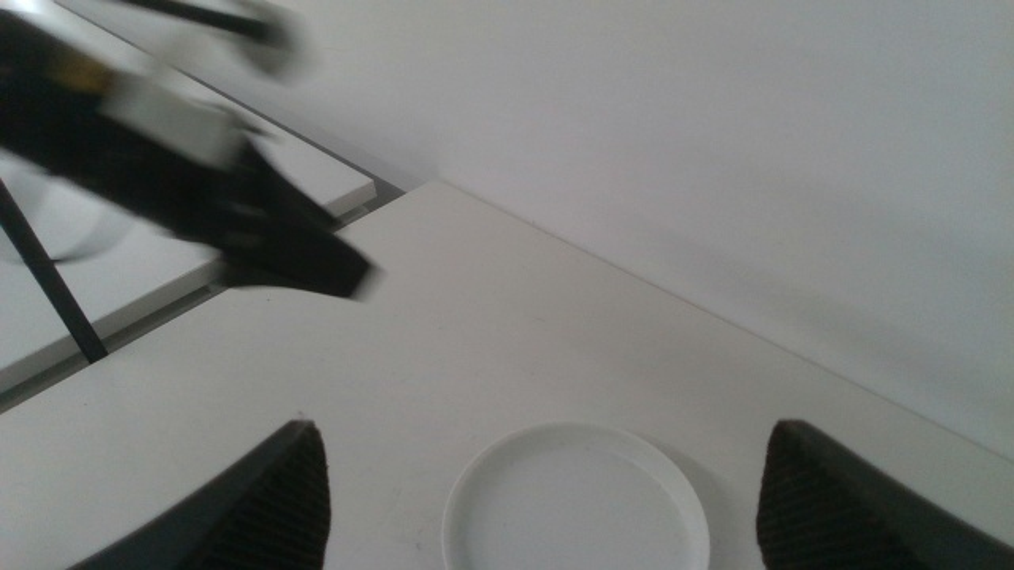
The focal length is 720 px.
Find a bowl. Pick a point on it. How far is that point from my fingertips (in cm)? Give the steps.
Where the fingertips would meet: pixel (547, 474), depth ≈ 11.9 cm
Bowl: pixel (574, 505), depth ≈ 54.0 cm
Forward = object depth − fingertip depth = 54.0 − 11.9 = 42.1 cm
Right of the fingertips ≈ 4.4 cm
Down from the fingertips ≈ 13.6 cm
Distance = √(forward² + right² + down²) = √(42.1² + 4.4² + 13.6²) = 44.5 cm
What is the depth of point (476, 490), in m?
0.551
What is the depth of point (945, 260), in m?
0.498
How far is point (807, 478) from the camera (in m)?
0.102
